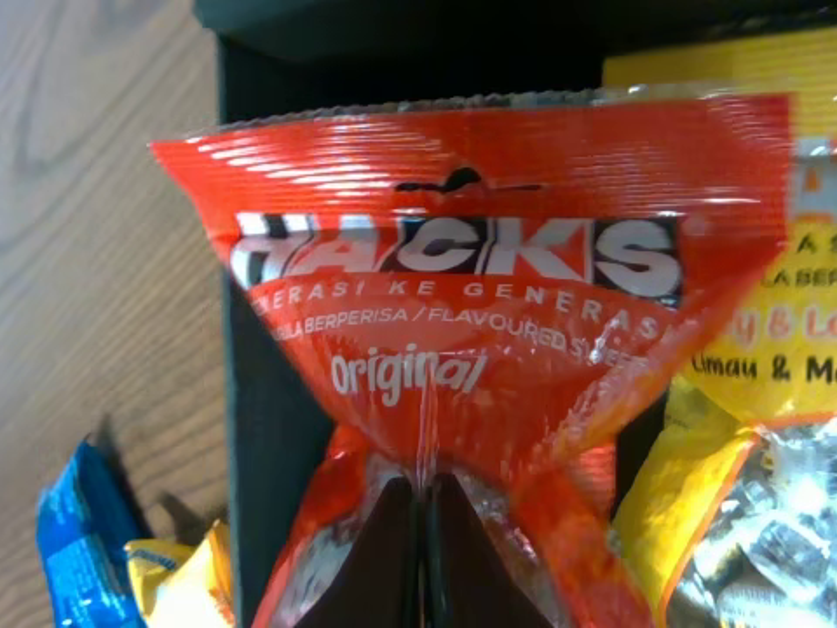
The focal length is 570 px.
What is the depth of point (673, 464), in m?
0.114
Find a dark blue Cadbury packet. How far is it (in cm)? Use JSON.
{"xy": [86, 522], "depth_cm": 26.2}
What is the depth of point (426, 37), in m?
0.119
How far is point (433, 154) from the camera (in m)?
0.097
